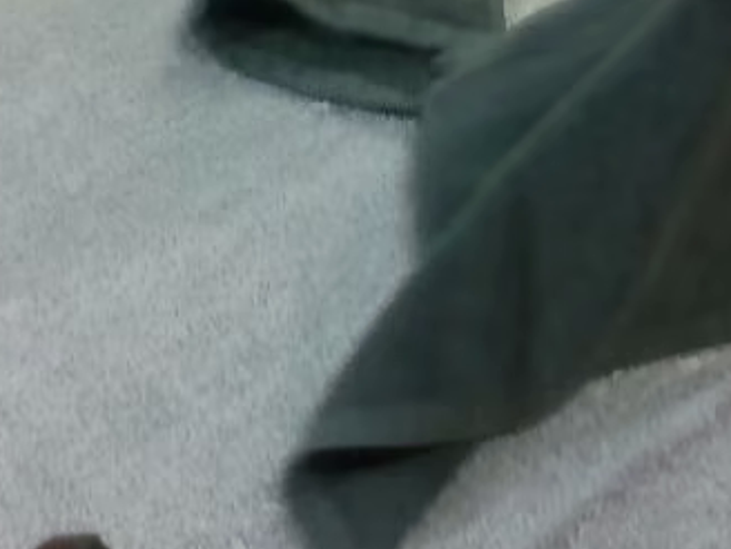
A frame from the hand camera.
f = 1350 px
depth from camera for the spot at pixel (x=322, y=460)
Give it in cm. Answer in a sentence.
The distance from the camera to the spot at pixel (x=322, y=460) is 46.1 cm.
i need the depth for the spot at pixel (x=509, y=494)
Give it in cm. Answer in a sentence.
The camera is separated from the spot at pixel (x=509, y=494) by 45.7 cm.
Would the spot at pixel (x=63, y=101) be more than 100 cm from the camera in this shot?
no
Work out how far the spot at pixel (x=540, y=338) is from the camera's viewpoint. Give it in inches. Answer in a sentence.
The camera sees the spot at pixel (x=540, y=338) at a depth of 18.6 in.
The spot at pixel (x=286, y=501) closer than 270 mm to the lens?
no
